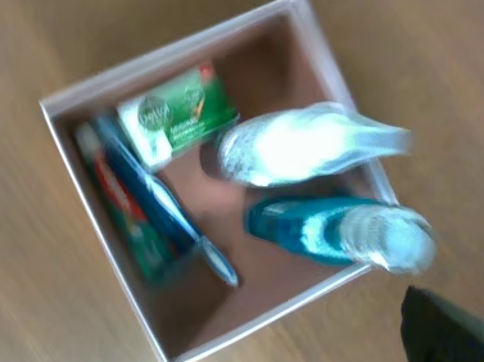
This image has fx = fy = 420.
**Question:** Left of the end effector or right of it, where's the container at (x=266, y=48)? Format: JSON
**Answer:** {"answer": "right"}

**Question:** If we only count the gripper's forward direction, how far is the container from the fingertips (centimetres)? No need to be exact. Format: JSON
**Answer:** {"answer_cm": 29}

